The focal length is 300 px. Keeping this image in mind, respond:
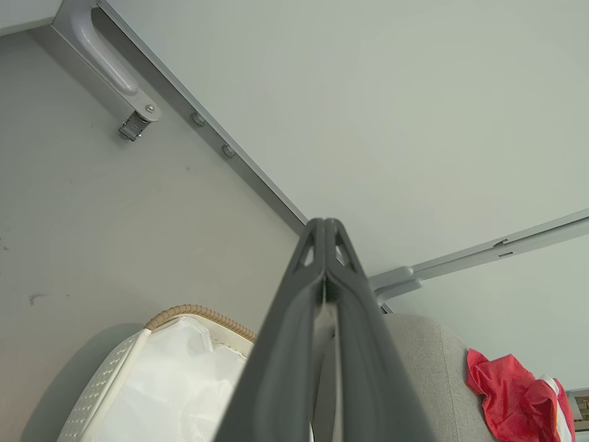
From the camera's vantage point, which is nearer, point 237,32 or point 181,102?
point 237,32

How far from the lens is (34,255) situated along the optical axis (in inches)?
16.45

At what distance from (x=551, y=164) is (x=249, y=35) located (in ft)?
2.167

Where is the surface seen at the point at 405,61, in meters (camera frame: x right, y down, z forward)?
(0.200, -0.286, 0.512)

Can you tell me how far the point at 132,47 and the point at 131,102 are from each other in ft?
0.755

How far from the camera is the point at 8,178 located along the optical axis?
0.424 m

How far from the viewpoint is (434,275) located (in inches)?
33.92

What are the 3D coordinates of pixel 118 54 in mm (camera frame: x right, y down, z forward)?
(-372, -351, 632)

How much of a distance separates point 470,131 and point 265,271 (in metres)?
0.545

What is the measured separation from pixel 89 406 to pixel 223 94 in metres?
0.556

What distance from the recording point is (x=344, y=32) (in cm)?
50.2

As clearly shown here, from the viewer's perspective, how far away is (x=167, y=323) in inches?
14.83

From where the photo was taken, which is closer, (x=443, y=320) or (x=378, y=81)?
(x=378, y=81)

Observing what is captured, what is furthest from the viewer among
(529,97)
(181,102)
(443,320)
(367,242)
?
(443,320)

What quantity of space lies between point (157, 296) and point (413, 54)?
2.001ft

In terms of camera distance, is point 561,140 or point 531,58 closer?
point 531,58

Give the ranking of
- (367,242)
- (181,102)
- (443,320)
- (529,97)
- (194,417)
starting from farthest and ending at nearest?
1. (443,320)
2. (367,242)
3. (181,102)
4. (529,97)
5. (194,417)

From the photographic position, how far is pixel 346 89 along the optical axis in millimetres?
568

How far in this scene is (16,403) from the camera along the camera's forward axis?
353mm

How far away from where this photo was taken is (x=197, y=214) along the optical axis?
0.646 meters

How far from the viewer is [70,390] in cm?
39.6

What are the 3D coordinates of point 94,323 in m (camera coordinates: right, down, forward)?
(-0.285, 0.146, 0.443)

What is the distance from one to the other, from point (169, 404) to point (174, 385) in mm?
24
